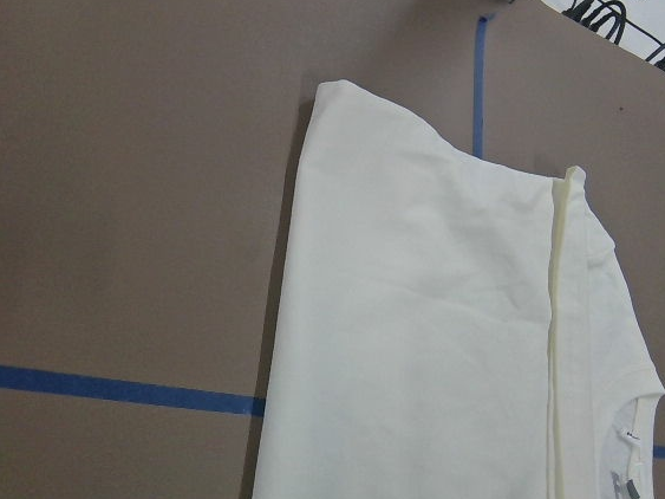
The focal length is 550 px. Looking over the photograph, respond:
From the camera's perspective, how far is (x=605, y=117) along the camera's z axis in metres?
0.537

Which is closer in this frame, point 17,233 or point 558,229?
point 17,233

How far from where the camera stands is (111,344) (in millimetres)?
278

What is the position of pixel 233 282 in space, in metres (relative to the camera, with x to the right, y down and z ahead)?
(-0.057, 0.019, 0.317)

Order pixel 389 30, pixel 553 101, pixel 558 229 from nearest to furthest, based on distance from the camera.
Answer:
pixel 389 30 < pixel 558 229 < pixel 553 101

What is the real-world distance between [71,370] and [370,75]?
281 millimetres

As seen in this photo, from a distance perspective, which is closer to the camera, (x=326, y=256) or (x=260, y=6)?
(x=326, y=256)

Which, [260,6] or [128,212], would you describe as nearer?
[128,212]

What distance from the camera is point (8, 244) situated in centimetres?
26.7

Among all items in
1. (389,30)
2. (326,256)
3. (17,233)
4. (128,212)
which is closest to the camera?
(17,233)

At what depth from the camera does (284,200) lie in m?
0.346

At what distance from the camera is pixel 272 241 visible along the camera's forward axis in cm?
33.5

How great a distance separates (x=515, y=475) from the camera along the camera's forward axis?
0.378 metres

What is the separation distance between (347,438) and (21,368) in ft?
0.587

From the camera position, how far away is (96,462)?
0.263 m

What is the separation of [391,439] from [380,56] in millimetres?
273

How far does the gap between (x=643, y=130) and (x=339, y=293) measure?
1.341 ft

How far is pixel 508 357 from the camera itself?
1.320ft

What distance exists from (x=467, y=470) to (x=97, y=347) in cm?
24.2

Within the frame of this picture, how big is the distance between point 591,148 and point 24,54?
464mm

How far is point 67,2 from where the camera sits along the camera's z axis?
1.010ft

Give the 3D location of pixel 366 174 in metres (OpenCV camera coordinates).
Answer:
(0.024, -0.052, 0.380)

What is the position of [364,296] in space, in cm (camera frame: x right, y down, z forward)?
(2.1, 3.0, 35.5)
